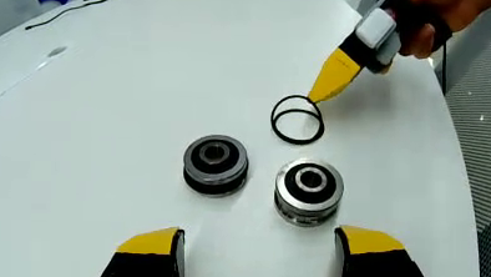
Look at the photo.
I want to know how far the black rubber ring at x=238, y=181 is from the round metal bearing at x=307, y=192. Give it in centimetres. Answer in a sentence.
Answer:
The direct distance between the black rubber ring at x=238, y=181 and the round metal bearing at x=307, y=192 works out to 4.4 centimeters.
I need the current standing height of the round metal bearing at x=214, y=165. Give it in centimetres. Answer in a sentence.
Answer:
In this pose, the height of the round metal bearing at x=214, y=165 is 2.1 centimeters.
